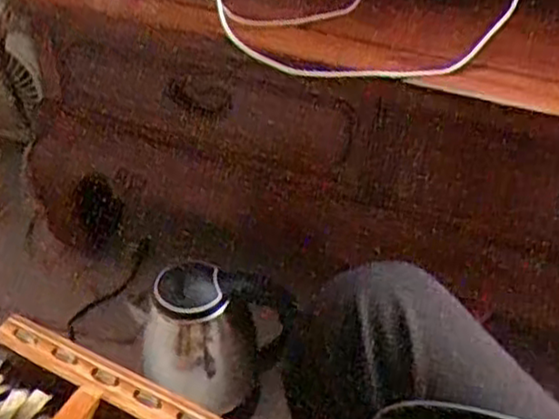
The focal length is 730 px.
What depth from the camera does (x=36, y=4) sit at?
0.980 m

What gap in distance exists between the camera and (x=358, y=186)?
0.823 metres

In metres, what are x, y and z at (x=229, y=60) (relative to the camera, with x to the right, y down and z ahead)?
(-0.057, -0.171, 0.828)

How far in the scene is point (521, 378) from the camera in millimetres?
489

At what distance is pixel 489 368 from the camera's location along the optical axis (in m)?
0.488

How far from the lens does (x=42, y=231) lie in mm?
1135

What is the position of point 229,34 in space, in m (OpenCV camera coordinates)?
(-0.056, -0.197, 0.813)

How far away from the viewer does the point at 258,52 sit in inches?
31.05

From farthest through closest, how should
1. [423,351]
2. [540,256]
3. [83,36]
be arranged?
[83,36], [540,256], [423,351]

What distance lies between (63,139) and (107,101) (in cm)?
12.3

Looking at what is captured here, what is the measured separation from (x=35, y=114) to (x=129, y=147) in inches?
7.10

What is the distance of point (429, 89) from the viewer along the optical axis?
784mm

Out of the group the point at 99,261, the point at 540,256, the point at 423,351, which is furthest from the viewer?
the point at 99,261

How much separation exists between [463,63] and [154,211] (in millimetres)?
485

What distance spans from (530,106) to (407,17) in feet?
0.512

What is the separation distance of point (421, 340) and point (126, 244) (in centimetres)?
68.4

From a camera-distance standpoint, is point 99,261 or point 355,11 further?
point 99,261

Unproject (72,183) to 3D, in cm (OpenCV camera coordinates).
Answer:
(-31.3, -4.0, 108.0)

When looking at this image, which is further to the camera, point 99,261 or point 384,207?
point 99,261

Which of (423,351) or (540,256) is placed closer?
(423,351)

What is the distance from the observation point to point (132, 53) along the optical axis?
0.932 metres

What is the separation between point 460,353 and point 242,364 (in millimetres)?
478

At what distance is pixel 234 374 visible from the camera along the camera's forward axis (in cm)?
93.0
